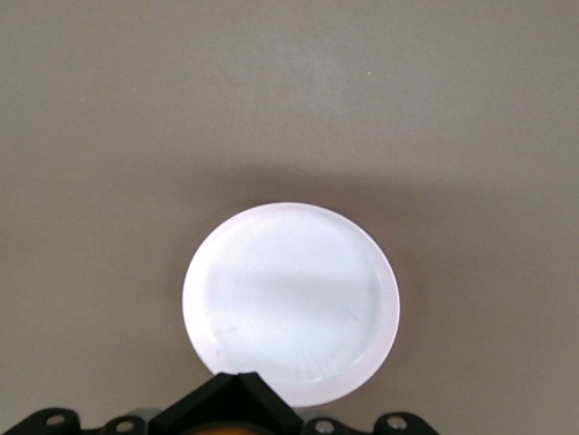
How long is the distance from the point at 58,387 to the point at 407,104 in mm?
421

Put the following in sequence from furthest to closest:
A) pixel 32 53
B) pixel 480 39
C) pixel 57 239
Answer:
pixel 57 239 > pixel 32 53 > pixel 480 39

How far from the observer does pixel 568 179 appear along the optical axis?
35.7 cm

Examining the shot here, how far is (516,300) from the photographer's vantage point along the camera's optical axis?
1.239 feet

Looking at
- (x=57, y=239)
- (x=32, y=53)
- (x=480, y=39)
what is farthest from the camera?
(x=57, y=239)

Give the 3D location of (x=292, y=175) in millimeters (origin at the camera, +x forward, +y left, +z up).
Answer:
(373, -2, 34)

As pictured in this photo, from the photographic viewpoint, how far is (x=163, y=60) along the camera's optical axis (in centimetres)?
36.4

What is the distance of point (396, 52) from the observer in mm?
349

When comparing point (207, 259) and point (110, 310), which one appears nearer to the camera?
point (207, 259)

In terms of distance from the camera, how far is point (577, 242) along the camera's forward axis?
365mm

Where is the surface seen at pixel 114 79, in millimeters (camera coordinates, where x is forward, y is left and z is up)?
(370, 147, 116)

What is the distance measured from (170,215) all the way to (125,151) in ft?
0.22

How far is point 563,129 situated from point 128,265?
14.84 inches

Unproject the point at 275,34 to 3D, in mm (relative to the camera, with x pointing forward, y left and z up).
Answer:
(353, 12, 144)

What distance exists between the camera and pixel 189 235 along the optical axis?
390 millimetres

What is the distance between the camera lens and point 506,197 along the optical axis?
363mm

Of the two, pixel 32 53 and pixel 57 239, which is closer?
pixel 32 53

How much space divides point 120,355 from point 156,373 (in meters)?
0.04

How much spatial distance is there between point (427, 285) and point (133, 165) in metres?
0.27

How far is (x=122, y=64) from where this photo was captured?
36.7cm

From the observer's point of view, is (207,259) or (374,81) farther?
(207,259)

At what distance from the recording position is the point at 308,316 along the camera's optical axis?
390 millimetres

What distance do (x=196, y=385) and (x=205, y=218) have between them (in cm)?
16.3
